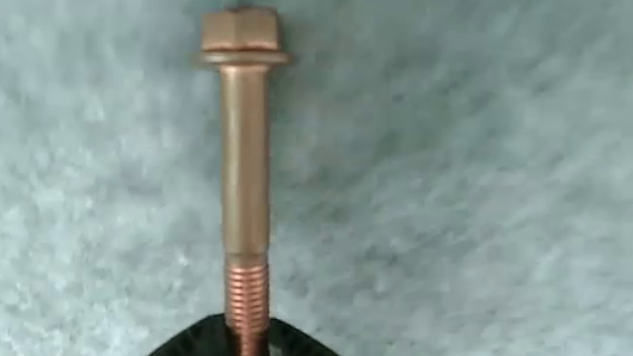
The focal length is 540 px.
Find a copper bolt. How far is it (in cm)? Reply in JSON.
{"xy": [244, 184], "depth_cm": 10.6}
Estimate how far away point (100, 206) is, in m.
0.14
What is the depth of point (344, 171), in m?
0.13
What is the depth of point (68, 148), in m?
0.13
